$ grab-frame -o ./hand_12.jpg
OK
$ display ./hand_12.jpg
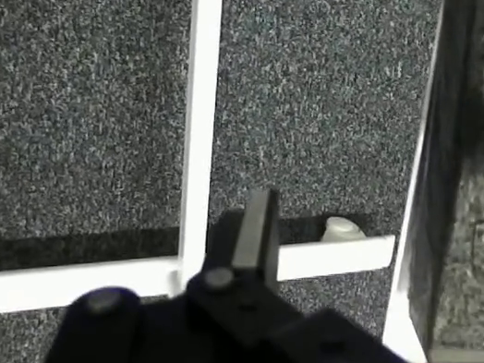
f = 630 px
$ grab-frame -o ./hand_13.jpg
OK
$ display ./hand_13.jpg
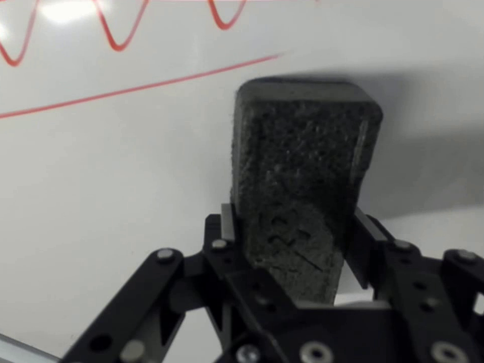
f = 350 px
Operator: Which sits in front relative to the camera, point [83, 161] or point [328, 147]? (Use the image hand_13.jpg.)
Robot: point [328, 147]
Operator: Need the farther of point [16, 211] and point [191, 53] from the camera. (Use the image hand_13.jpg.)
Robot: point [16, 211]
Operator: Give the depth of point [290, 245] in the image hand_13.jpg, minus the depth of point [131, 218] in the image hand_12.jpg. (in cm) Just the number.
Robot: -90.0
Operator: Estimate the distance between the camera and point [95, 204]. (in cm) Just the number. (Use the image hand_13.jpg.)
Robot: 17.9
